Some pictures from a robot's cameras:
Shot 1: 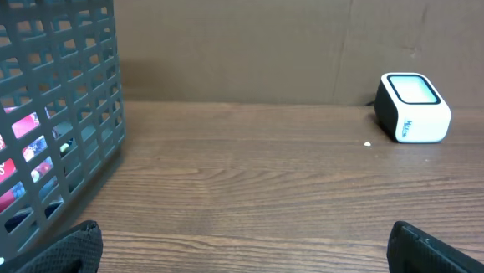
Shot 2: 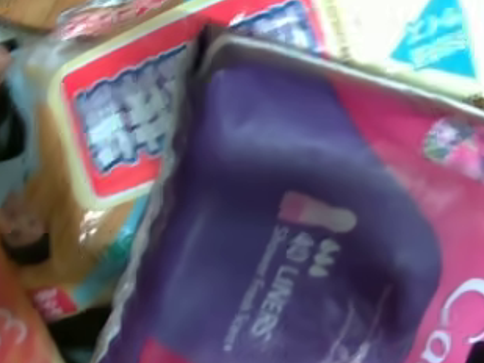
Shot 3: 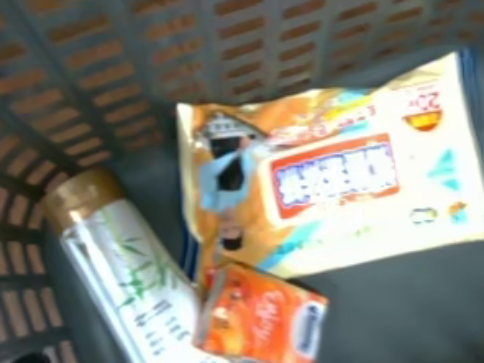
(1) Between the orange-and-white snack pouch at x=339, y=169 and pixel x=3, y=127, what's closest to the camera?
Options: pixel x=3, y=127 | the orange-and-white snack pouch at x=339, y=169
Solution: pixel x=3, y=127
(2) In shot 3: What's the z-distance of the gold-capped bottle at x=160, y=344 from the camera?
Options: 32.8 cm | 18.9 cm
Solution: 32.8 cm
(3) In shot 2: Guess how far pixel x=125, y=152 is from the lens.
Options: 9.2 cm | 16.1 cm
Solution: 16.1 cm
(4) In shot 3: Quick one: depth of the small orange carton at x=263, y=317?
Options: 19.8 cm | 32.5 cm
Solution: 32.5 cm
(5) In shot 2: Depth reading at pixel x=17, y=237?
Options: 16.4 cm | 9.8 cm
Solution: 16.4 cm
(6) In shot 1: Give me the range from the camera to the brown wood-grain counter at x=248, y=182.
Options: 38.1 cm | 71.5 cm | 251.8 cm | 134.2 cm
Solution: 38.1 cm
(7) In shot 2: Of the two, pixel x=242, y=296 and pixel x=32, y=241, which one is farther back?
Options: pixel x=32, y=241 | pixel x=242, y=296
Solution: pixel x=32, y=241
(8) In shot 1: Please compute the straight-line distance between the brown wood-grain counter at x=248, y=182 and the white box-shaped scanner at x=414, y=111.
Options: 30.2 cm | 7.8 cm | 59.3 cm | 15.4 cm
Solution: 30.2 cm
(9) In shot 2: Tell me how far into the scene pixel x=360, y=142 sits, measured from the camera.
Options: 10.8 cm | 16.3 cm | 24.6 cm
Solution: 10.8 cm
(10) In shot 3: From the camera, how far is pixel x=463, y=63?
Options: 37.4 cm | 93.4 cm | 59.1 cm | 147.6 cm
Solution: 37.4 cm
